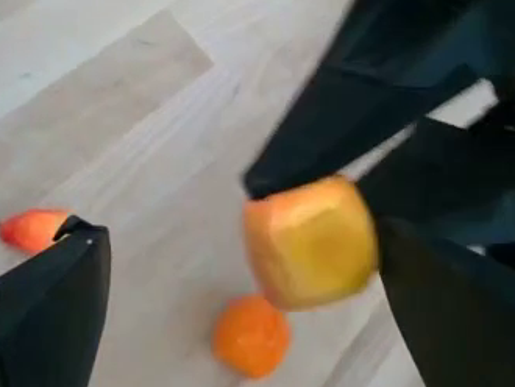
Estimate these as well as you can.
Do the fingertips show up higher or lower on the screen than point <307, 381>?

higher

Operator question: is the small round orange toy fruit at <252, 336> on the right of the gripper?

yes

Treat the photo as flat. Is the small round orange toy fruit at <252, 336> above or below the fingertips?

below

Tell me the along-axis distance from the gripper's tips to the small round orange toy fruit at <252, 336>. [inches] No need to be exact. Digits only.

5

